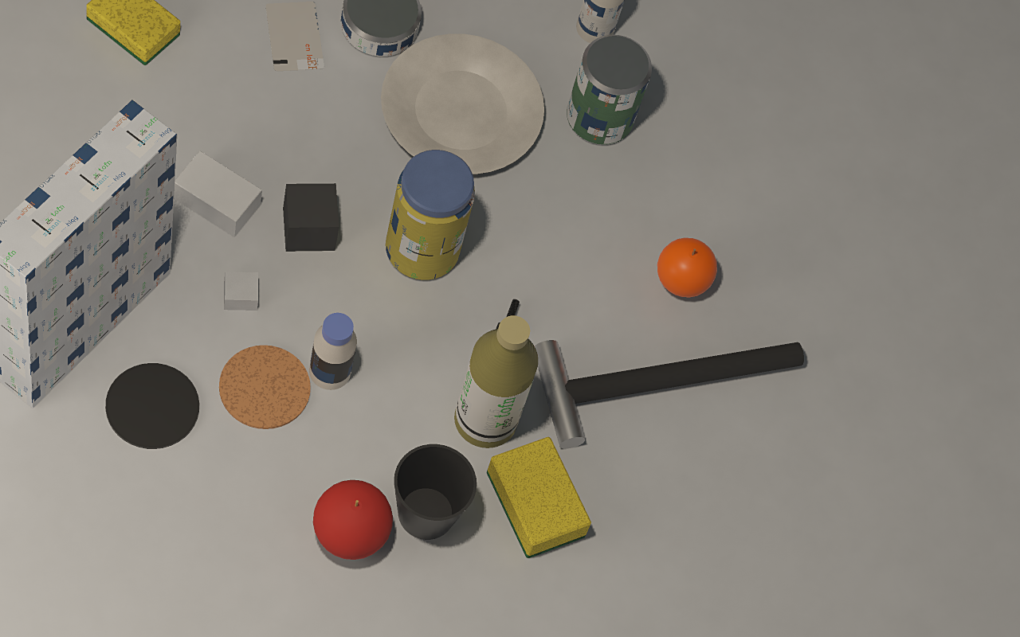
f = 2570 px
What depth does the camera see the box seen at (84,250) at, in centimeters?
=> 237
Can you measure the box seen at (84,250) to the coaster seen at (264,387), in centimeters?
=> 28
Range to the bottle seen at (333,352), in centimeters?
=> 252
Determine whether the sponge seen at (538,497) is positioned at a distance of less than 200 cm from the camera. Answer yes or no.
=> No
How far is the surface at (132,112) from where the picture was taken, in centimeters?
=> 238
